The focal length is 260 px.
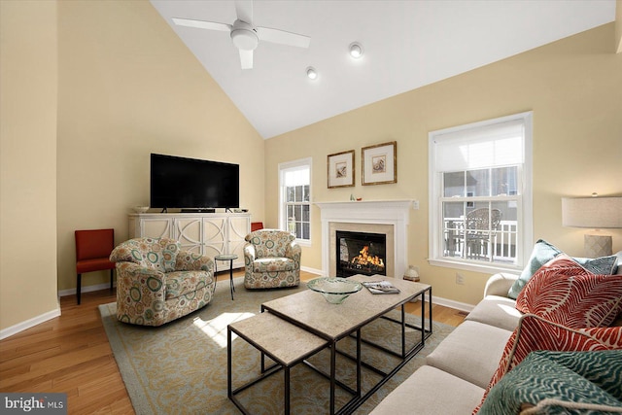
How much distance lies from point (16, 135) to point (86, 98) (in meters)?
1.49

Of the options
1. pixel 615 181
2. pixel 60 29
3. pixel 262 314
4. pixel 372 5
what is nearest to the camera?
pixel 262 314

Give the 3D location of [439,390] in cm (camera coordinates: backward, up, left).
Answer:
(-114, -79, -56)

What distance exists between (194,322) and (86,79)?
3741 millimetres

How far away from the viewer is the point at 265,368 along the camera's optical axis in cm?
199

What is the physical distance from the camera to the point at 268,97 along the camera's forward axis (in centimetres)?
480

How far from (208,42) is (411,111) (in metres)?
3.39

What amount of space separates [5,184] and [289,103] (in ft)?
12.2

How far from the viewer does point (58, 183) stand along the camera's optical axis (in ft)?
11.7

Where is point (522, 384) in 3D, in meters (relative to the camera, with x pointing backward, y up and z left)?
(-0.43, -0.29, -0.34)

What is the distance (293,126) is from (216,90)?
5.31 ft

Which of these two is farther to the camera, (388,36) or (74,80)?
(74,80)

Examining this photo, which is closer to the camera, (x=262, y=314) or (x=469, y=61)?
(x=262, y=314)

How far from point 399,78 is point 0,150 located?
4.33m

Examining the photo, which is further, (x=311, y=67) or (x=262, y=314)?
(x=311, y=67)

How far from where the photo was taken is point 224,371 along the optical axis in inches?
77.4

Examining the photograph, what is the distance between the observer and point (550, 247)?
2025 millimetres

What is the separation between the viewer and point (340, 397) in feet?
5.57

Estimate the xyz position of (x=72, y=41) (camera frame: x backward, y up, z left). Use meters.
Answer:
(-3.64, 2.29, 3.28)

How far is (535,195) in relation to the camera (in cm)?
265

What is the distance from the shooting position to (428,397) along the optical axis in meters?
1.09

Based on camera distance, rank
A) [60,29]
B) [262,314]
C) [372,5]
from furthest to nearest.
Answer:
[60,29], [372,5], [262,314]

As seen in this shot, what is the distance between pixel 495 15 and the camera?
253 centimetres
